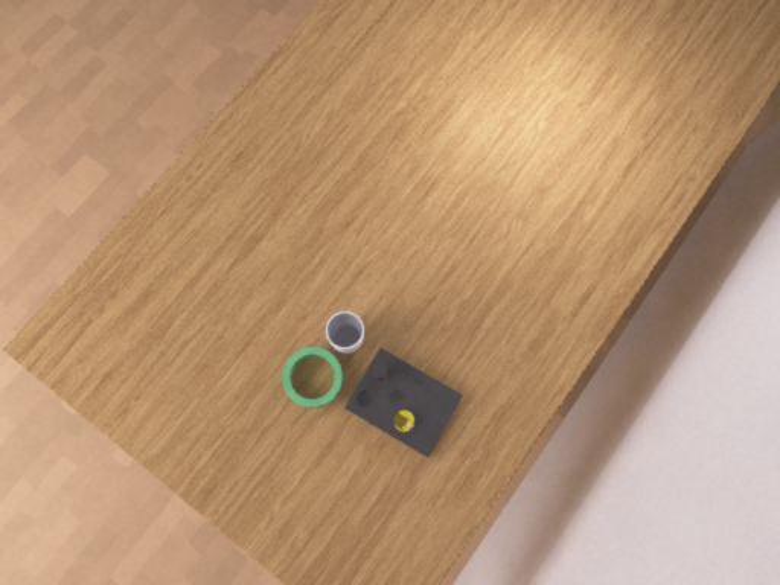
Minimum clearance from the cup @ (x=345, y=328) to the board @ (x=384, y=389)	3 centimeters
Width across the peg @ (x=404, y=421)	3 centimeters
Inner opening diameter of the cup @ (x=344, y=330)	6 centimeters
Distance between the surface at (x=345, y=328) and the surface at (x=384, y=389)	13 centimeters
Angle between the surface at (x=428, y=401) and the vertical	90 deg
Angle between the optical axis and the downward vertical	14 deg
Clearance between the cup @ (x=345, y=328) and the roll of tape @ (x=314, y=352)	1 centimeter
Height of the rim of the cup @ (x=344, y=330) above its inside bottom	8 centimeters
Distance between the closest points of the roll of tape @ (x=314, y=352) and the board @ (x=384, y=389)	2 centimeters
